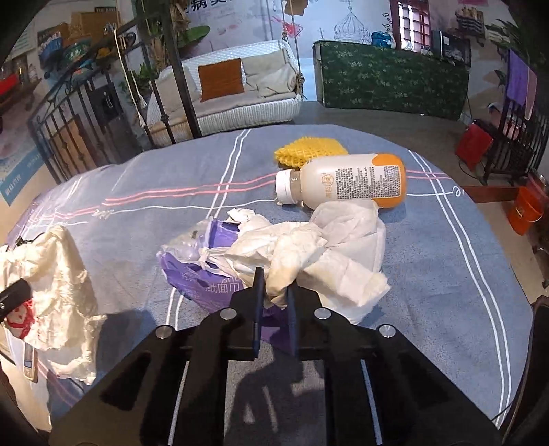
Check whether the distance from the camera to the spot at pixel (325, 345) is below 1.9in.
no

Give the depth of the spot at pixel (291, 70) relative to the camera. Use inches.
45.3in

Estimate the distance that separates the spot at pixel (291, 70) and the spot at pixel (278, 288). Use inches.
58.5in

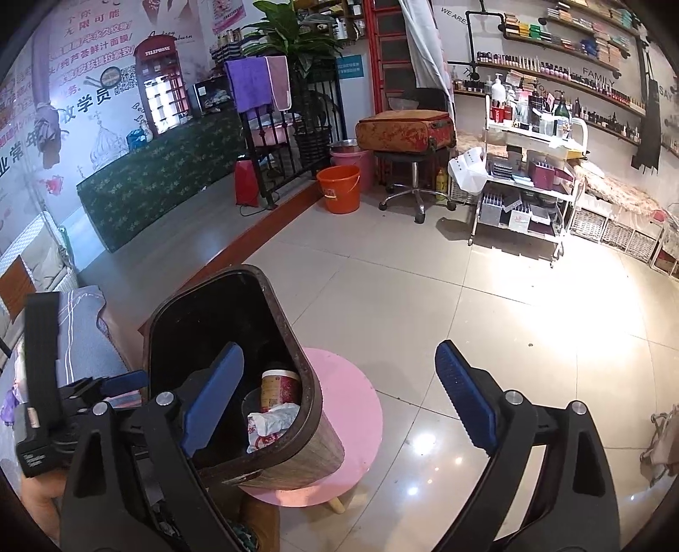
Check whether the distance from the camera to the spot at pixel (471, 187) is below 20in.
no

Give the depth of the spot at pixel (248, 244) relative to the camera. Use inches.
57.9in

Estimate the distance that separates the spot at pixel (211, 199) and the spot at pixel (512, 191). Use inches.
87.5in

